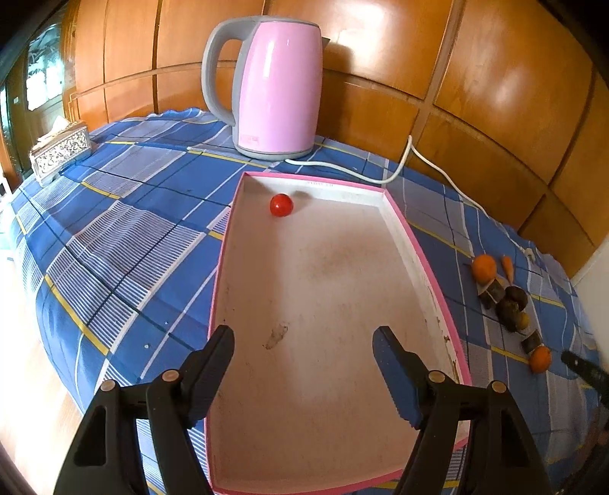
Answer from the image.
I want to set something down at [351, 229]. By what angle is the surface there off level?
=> about 1°
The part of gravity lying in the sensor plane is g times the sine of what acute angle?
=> about 46°
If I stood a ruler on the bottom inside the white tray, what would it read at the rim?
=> about 2.4cm
